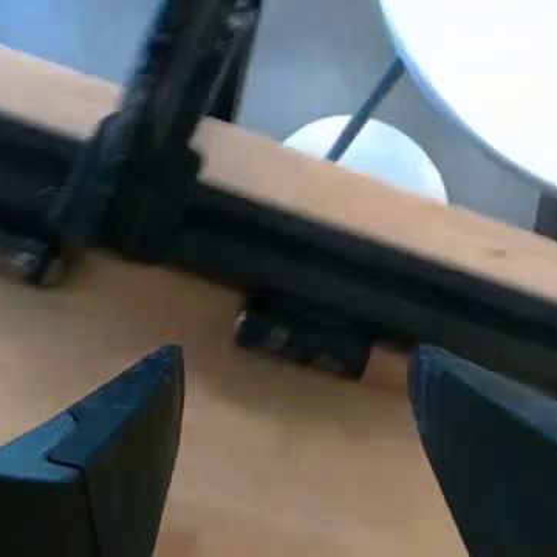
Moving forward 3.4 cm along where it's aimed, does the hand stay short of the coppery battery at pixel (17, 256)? no
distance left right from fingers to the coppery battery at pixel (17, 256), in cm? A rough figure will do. left 7
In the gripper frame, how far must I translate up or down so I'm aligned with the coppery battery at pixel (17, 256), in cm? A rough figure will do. up 2
